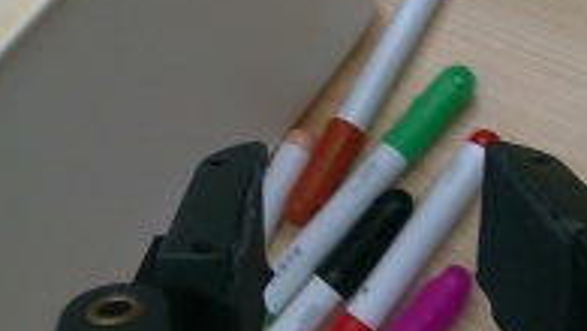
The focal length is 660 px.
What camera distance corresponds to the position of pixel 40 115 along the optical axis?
0.566ft

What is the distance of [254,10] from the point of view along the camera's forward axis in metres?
0.219

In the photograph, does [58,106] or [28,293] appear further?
[28,293]

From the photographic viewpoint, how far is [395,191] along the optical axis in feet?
0.832

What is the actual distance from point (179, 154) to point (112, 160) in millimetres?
29

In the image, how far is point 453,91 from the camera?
0.860 feet

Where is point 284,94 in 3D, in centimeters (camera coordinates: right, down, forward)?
(-0.3, -2.8, 26.1)

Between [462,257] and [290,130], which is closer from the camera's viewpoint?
[462,257]

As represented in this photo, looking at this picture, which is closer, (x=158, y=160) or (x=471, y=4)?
(x=158, y=160)

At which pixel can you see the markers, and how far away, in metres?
(359, 251), 0.247 metres

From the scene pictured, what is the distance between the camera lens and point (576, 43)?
10.64 inches

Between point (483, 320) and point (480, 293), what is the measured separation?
1.0 centimetres

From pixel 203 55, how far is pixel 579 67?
0.516ft

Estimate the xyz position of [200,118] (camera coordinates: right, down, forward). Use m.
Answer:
(-0.032, -0.016, 0.226)

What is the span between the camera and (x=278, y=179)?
10.61 inches

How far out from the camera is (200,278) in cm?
7.3

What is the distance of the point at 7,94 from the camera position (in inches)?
6.35

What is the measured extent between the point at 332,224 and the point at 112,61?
11.0cm
